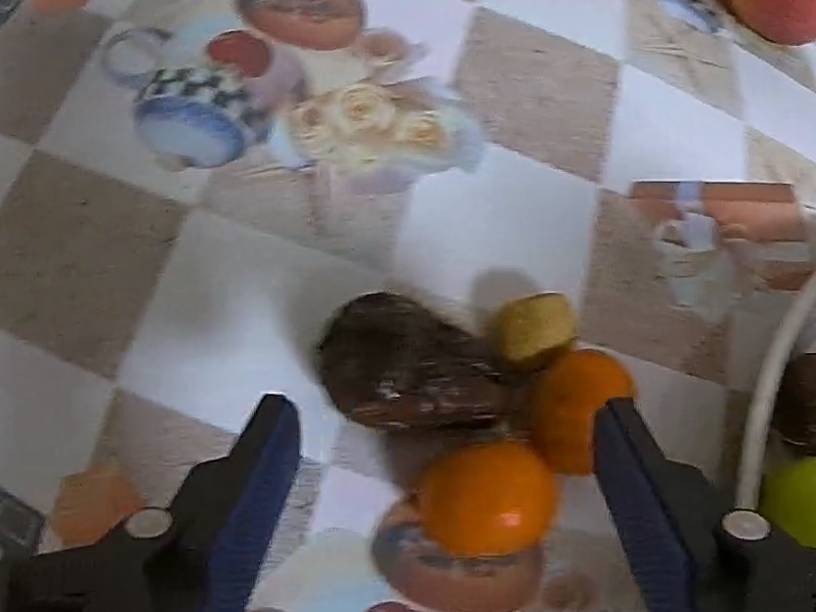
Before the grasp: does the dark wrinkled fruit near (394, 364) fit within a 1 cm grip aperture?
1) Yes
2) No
2) No
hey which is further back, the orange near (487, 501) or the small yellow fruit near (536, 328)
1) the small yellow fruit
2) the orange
1) the small yellow fruit
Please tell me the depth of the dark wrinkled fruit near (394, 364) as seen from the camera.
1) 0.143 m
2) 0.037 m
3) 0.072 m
1) 0.143 m
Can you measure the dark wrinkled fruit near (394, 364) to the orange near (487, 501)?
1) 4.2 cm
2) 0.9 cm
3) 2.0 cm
1) 4.2 cm
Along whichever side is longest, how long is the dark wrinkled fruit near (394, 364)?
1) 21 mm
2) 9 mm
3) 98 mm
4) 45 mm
4) 45 mm
